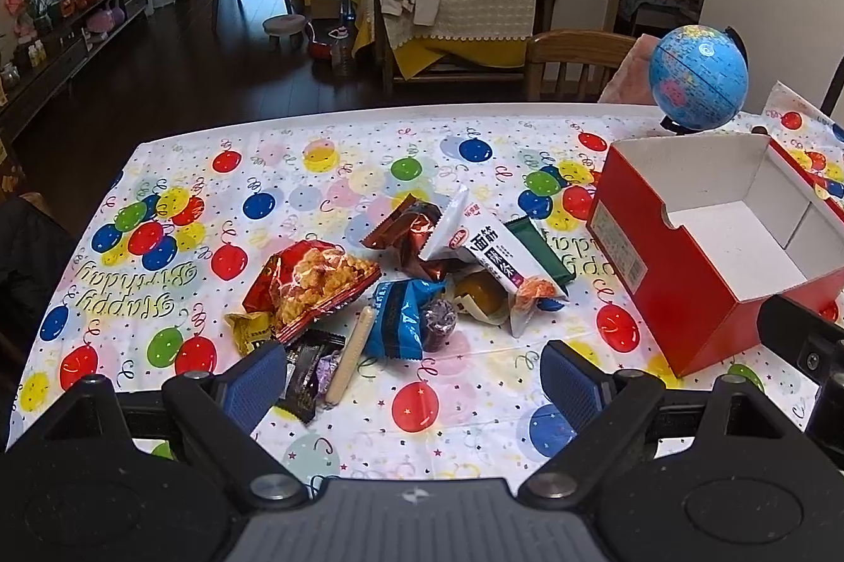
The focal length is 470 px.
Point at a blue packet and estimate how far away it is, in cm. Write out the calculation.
Position in the image: (395, 336)
Edge pixels: (398, 358), (411, 279)
Size in pixels = √((411 - 398)² + (358 - 279)²) = 80 px
True size ≈ 6.5 cm
Depth = focal length · true size / size in pixels = 470 · 6.5 / 80 = 38.2 cm
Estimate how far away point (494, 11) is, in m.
1.91
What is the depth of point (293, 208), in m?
0.52
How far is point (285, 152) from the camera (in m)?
0.60
